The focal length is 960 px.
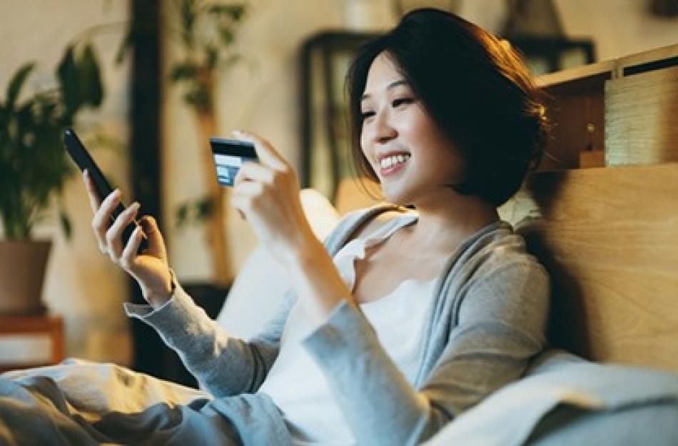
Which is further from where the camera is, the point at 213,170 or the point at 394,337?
the point at 213,170

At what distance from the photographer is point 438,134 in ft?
3.90

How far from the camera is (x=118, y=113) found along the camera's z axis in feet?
10.4

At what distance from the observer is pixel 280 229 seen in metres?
0.96

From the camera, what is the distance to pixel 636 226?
41.6 inches

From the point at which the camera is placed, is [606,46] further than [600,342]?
Yes

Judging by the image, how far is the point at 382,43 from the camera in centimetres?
127

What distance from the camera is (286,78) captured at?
3.40 m

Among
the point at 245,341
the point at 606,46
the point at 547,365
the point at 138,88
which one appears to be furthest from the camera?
the point at 606,46

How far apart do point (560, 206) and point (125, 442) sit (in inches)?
24.0

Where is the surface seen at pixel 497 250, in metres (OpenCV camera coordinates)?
(0.19, 0.03, 1.12)

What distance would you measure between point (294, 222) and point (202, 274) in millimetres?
2404

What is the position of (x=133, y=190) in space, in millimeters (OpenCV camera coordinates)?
(-686, -109, 3188)

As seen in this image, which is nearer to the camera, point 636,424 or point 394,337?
point 636,424

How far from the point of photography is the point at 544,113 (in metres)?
1.29

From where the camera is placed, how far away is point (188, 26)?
310 centimetres

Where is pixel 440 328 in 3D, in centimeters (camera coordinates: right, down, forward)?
(11, 12, 108)

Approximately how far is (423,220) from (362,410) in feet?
1.40

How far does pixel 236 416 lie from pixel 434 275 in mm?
299

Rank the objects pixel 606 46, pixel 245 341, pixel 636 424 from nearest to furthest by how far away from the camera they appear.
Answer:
pixel 636 424 < pixel 245 341 < pixel 606 46

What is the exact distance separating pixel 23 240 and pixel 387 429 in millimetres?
2027

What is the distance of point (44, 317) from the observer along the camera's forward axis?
271 centimetres

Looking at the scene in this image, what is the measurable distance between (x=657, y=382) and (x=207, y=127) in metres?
2.46
